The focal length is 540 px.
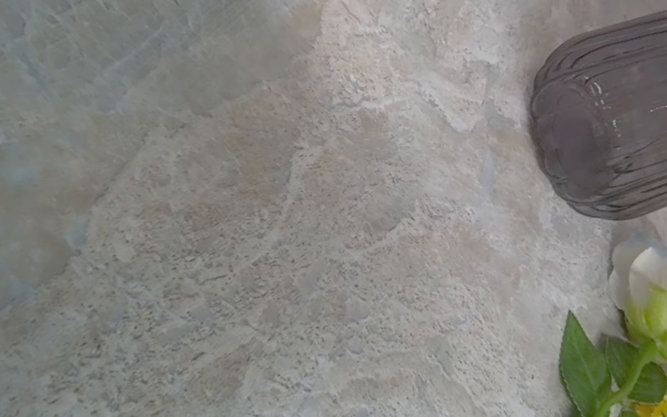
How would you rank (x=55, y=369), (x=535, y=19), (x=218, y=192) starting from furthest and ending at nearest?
(x=535, y=19), (x=218, y=192), (x=55, y=369)

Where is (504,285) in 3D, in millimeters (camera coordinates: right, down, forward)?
(84, 35, 255)

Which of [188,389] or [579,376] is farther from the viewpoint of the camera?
[579,376]

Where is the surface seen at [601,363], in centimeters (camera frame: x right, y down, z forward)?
(14.3, 7.8, 27.4)

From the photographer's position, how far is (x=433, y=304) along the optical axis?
232mm

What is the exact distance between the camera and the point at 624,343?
11.29 inches

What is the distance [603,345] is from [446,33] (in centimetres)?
18.4

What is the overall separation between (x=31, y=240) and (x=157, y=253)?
0.031 metres

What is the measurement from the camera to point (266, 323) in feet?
0.636

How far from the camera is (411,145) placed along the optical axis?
0.783 ft

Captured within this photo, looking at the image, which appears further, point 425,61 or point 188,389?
point 425,61

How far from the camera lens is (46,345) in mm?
163

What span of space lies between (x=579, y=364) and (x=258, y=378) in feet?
0.564

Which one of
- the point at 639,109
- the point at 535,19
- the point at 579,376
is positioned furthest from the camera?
the point at 535,19

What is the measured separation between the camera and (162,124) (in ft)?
0.611

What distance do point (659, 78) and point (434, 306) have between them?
0.478ft

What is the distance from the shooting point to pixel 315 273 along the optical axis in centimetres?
20.5

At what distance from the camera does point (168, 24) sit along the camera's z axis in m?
0.191

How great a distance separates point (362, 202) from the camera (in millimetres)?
220

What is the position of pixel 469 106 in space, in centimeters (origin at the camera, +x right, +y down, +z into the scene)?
(6.9, -4.8, 26.2)

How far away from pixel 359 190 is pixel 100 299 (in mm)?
94

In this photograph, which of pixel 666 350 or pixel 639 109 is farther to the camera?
pixel 666 350
